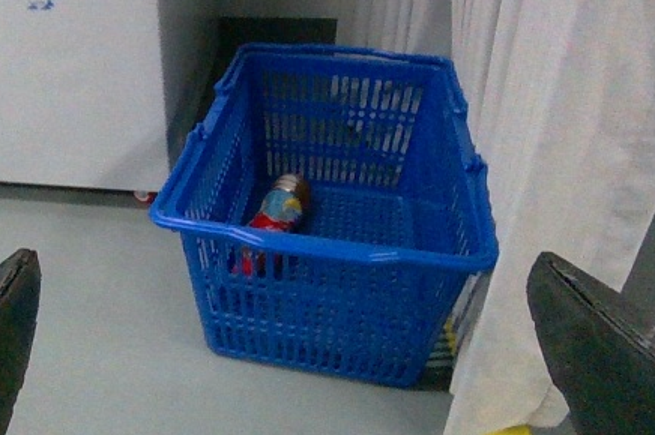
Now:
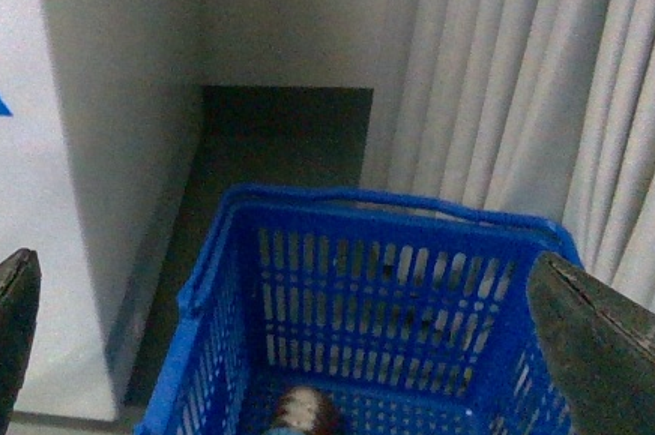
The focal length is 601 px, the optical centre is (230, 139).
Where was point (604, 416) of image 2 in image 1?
on the gripper
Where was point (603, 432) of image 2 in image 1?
on the gripper
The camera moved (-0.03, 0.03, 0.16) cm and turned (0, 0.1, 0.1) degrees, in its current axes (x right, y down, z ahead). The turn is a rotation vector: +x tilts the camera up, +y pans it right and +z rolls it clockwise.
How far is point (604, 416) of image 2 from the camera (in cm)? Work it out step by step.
In image 1: it moves with the camera, so can't triangulate
Depth ≈ 8.1 cm
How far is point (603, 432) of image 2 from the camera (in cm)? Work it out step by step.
In image 1: it moves with the camera, so can't triangulate
Depth ≈ 8.1 cm
